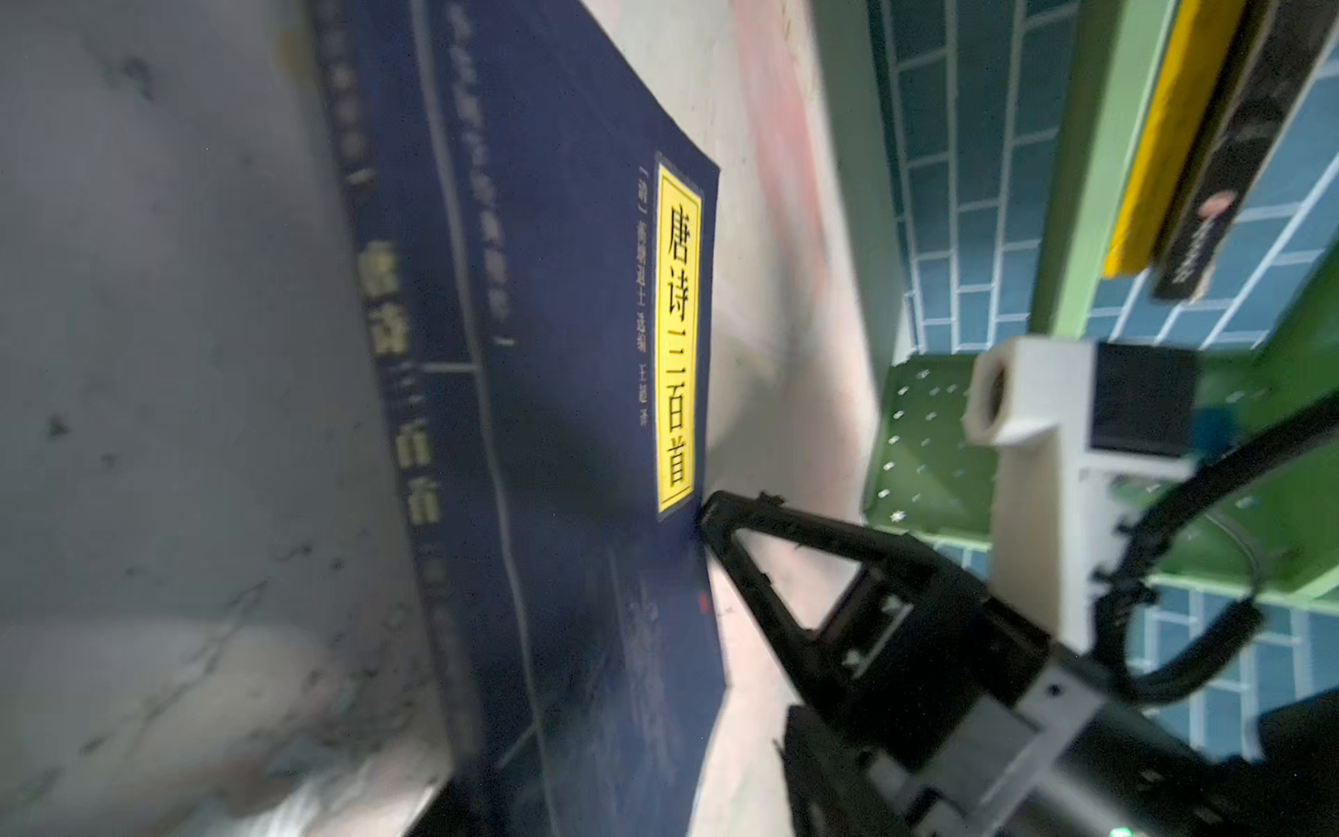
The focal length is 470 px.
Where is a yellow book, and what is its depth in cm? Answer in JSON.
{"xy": [1160, 145], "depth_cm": 15.1}
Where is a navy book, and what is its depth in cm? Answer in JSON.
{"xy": [565, 363], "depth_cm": 10.0}
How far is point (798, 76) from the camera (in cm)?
24.1
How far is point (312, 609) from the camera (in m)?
0.08
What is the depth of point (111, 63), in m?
0.06
